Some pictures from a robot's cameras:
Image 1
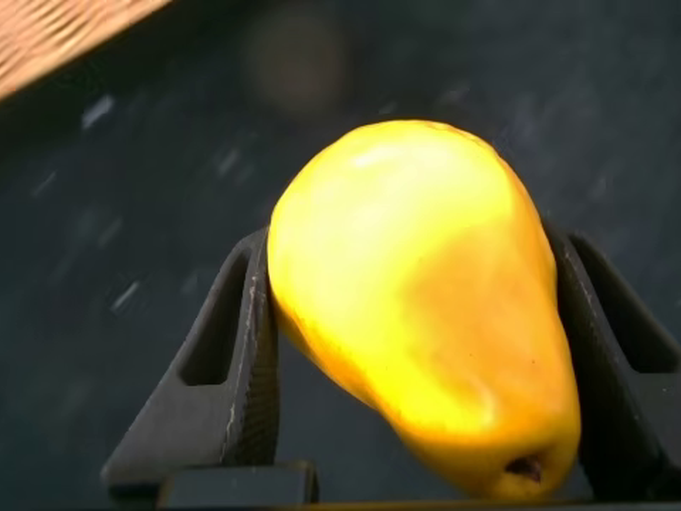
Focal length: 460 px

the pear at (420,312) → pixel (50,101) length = 20 cm
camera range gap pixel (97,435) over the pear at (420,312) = 13 cm
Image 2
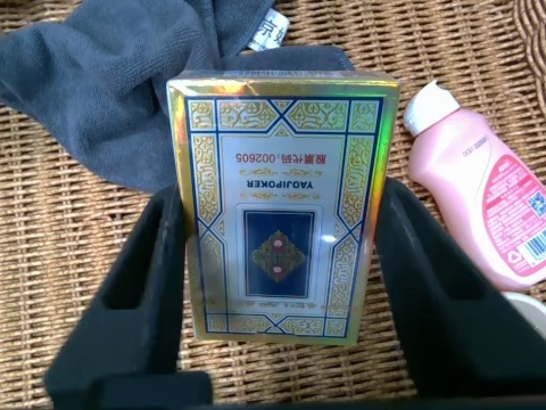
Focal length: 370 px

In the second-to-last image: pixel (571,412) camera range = 7 cm
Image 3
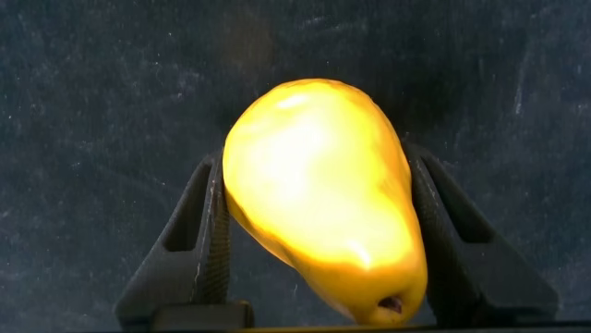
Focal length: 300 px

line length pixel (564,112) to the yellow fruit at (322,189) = 13 cm
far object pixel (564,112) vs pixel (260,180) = pixel (564,112)
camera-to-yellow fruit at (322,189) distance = 8 cm
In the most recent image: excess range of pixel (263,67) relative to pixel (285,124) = 3 cm
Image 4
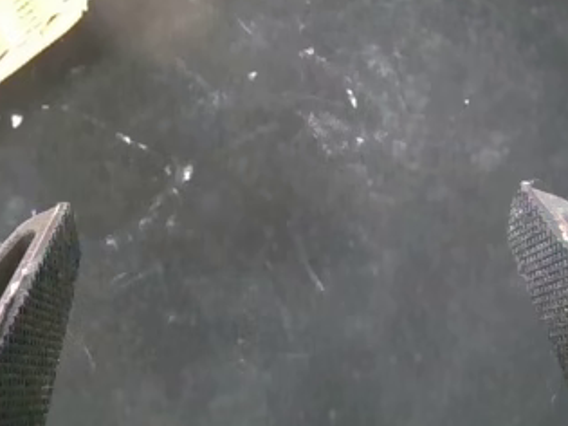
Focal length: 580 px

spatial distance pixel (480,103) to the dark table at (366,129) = 7 cm
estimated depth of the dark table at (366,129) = 32 cm
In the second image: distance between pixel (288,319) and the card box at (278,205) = 5 cm
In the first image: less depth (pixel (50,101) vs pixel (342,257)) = pixel (342,257)
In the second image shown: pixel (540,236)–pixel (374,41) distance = 15 cm
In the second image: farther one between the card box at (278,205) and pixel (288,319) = pixel (288,319)
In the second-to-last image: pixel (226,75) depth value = 12 cm
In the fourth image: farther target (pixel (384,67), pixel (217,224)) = pixel (384,67)
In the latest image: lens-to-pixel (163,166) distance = 30 cm
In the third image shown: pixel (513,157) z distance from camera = 14 cm
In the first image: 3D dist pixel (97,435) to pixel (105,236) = 9 cm
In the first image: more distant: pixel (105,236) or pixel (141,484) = pixel (105,236)
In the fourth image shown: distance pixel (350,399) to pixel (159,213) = 13 cm
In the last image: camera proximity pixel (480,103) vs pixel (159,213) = pixel (159,213)
